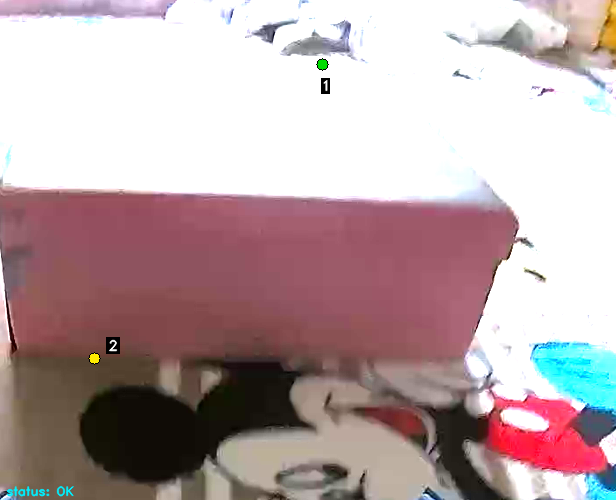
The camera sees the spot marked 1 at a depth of 102 centimeters.
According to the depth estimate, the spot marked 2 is 35 centimeters from the camera.
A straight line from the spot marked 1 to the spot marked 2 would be 77 centimeters long.
